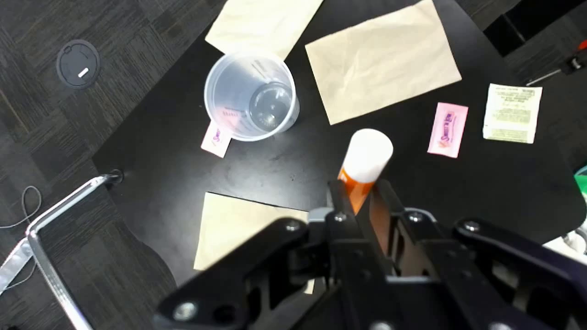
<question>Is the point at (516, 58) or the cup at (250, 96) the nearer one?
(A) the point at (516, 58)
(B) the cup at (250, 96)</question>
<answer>B</answer>
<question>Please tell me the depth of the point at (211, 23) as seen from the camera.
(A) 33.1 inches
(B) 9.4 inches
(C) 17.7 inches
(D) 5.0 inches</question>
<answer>C</answer>
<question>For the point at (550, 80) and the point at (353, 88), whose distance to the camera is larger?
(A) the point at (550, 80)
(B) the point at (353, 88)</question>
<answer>A</answer>
